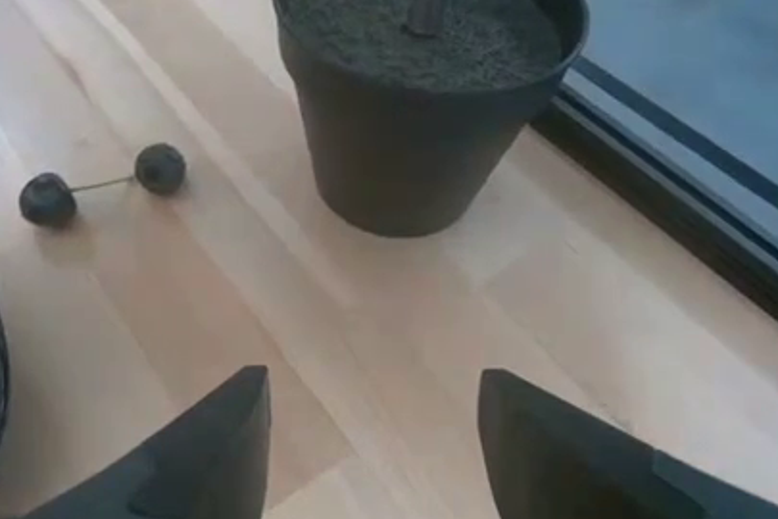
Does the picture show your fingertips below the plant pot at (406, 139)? Yes.
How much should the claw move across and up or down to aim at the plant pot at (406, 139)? Right 0.9 inches / up 1.4 inches.
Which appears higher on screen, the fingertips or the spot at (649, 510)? The fingertips.
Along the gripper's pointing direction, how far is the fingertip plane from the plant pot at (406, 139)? 5.8 inches.
